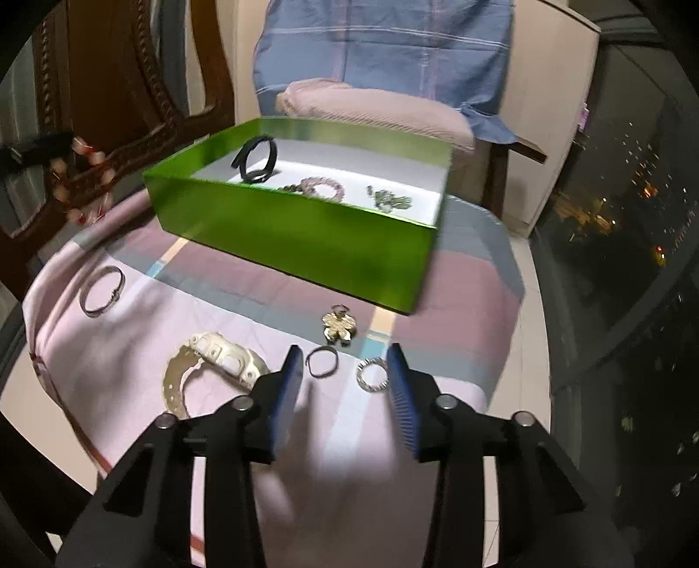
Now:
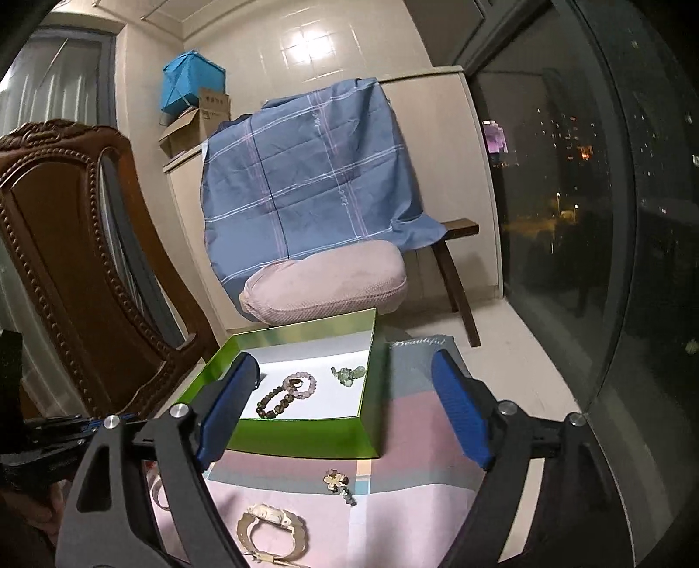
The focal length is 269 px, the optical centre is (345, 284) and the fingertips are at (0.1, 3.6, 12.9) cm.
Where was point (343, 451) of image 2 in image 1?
[363, 285]
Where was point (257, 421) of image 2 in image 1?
[259, 193]
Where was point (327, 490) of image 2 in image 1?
[321, 337]
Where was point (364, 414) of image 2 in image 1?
[433, 236]
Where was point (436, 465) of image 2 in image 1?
[483, 357]
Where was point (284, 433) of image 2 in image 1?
[288, 229]
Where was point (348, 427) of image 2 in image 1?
[392, 248]
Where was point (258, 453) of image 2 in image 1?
[235, 255]
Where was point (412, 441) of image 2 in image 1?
[456, 312]
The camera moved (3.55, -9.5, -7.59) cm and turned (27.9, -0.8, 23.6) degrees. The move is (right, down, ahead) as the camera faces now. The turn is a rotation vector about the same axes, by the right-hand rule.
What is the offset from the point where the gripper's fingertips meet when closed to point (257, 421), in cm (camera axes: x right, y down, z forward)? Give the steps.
In image 1: (259, 193)
Lens distortion: too large to triangulate
Depth ≈ 24.0 cm
Right of the camera ≈ -9.1 cm
Down from the camera ≈ 14.1 cm
From the fingertips = (right, down, depth) − fingertips = (-9.1, 14.1, 24.0) − (0.1, 3.6, 12.9) = (-9.2, 10.5, 11.1) cm
If I closed now, would that point be between the fingertips? no
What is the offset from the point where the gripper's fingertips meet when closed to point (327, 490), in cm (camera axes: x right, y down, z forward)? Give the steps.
In image 1: (321, 337)
Lens distortion: too large to triangulate
Depth ≈ 21.3 cm
Right of the camera ≈ -1.8 cm
Down from the camera ≈ 20.9 cm
From the fingertips = (right, down, depth) − fingertips = (-1.8, 20.9, 21.3) − (0.1, 3.6, 12.9) = (-1.9, 17.3, 8.4) cm
If I closed now, would that point be between the fingertips? no
